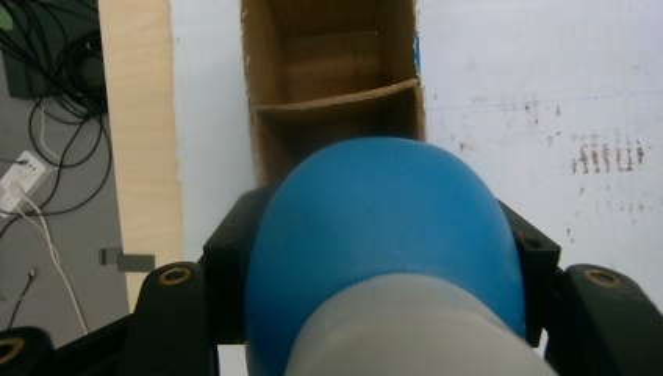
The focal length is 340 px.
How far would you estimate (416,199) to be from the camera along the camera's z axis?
0.237 feet

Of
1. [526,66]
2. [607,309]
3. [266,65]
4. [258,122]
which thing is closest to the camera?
[607,309]

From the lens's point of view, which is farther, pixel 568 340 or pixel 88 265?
pixel 88 265

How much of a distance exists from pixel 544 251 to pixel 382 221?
0.04m

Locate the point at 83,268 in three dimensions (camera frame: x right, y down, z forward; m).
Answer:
(-0.809, 0.261, 1.098)

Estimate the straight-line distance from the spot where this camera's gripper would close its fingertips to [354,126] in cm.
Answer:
24.9

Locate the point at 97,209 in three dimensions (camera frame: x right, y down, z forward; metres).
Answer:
(-0.749, 0.066, 1.078)

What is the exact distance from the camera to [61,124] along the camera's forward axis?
3.484ft

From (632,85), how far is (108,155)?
4.058 feet

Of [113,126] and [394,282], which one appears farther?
[113,126]

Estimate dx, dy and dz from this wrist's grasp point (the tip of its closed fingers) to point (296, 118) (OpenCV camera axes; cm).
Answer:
(-3.5, -5.8, 13.0)

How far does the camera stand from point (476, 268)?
0.07 metres

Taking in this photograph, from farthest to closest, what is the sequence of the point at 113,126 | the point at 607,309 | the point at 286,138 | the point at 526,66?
the point at 113,126
the point at 526,66
the point at 286,138
the point at 607,309

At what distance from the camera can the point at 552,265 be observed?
0.07 m

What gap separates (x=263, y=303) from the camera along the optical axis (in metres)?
0.07

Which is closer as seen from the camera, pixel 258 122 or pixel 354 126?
pixel 258 122

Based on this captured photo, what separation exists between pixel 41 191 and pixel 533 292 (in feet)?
4.62

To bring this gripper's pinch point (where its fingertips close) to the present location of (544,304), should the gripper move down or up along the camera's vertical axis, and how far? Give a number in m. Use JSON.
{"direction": "down", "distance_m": 0.019}

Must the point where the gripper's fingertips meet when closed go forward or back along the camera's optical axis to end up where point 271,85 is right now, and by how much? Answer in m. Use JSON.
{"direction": "forward", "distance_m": 0.148}

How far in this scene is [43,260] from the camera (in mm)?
1103

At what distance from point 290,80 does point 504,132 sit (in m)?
0.23

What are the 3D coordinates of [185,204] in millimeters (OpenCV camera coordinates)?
(-164, 18, 380)

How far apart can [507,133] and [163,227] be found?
39.2 centimetres

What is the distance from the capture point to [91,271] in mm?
1097

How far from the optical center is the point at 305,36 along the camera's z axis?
1.143ft

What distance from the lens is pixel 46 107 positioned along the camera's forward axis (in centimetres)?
106.2

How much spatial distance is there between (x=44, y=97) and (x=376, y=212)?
1371 millimetres
